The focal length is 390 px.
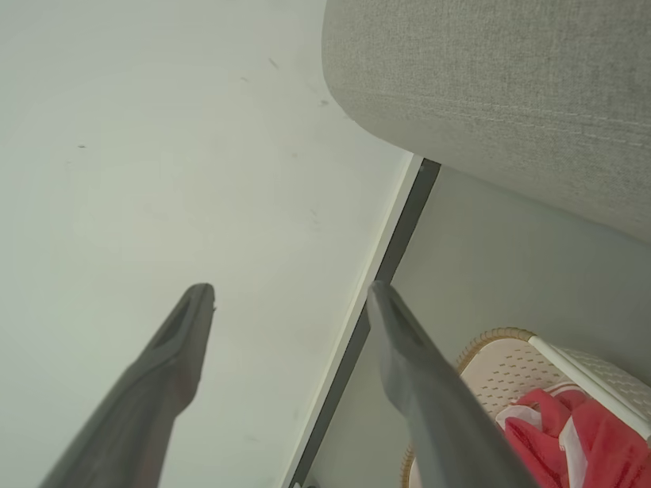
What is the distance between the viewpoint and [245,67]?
552 millimetres

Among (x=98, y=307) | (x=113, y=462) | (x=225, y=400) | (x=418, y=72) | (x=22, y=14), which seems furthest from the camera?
(x=225, y=400)

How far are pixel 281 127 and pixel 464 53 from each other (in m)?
0.414

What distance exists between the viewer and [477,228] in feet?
1.992

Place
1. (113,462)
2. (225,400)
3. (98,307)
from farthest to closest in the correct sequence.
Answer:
(225,400) > (98,307) > (113,462)

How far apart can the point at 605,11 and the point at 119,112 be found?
1.801 feet

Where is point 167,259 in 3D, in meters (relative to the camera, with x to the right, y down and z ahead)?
(-0.265, 0.025, 0.627)

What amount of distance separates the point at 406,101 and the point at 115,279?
54.6 cm

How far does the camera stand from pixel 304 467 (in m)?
0.927

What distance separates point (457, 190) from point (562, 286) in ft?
0.803

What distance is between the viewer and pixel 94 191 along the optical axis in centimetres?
55.4

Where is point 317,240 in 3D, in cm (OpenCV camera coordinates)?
(-1.6, -0.5, 69.1)

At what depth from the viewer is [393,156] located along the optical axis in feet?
2.183

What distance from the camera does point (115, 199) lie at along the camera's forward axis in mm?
567

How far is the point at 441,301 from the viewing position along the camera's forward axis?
65.2 centimetres

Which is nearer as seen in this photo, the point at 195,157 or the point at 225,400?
the point at 195,157

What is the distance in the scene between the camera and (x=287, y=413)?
84.7cm

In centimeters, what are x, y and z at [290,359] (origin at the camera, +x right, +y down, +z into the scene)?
(-7.3, 24.1, 78.4)

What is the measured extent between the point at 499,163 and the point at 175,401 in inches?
9.17

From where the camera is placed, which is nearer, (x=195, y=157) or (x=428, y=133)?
(x=428, y=133)

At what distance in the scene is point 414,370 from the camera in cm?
7.7

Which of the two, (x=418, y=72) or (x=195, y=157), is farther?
(x=195, y=157)

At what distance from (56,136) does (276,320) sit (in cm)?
45.9
